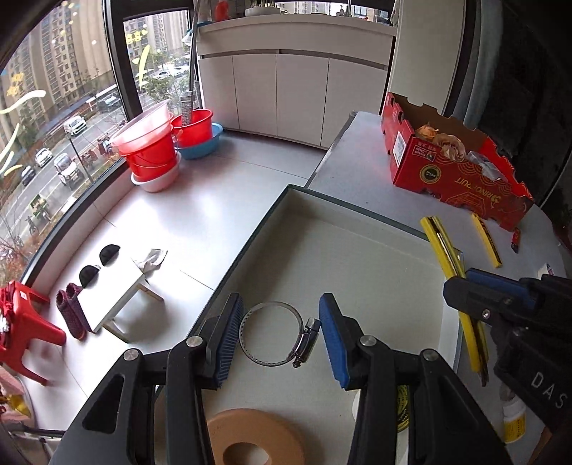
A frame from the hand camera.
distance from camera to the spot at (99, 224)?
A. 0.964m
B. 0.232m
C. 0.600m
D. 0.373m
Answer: A. 0.964m
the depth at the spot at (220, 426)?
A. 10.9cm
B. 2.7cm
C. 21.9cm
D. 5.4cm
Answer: A. 10.9cm
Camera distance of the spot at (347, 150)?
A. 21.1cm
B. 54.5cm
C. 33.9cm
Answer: C. 33.9cm
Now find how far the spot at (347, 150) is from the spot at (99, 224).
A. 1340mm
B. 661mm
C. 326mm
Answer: A. 1340mm
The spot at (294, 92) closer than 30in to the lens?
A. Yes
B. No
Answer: B. No
